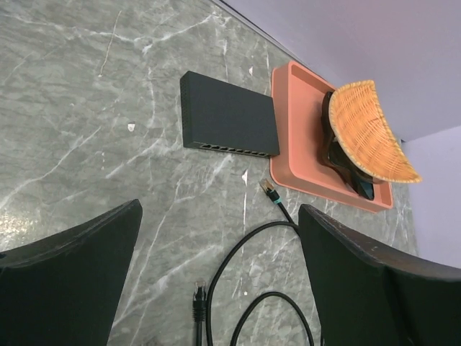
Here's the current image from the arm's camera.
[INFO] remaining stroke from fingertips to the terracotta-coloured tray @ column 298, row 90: 38.6 centimeters.
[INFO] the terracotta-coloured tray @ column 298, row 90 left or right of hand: Right.
